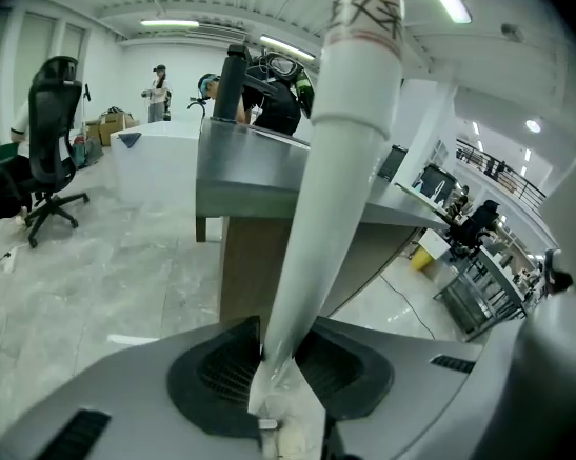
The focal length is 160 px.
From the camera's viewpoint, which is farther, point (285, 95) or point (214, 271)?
point (285, 95)

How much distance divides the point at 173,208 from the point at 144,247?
0.47 metres

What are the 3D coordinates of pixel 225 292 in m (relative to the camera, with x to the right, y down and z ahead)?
(-0.067, 0.068, 0.158)

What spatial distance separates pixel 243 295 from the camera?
0.17m

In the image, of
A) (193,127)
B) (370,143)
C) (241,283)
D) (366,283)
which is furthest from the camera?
(193,127)

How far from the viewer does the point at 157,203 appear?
110.0cm

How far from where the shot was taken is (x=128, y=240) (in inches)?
29.30

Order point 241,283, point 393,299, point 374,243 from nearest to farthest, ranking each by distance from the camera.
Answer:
point 241,283 < point 374,243 < point 393,299

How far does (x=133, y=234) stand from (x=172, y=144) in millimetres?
702

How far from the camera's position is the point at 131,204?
97.6cm

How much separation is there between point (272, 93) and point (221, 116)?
953 mm

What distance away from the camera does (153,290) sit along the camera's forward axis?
607 millimetres

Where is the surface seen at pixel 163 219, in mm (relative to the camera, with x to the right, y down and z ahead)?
(-926, -92, 998)

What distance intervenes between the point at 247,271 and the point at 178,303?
2.440 ft

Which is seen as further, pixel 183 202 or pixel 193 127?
pixel 193 127

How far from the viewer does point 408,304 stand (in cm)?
120.2

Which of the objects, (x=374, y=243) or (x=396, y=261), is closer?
(x=374, y=243)

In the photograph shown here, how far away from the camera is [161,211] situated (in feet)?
3.47

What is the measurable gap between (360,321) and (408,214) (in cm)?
107.0

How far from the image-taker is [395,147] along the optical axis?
253.8cm

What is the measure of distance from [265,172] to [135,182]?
153.5cm

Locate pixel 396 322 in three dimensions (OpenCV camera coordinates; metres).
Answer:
(0.850, 0.696, 0.997)

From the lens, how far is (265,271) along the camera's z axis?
158 mm
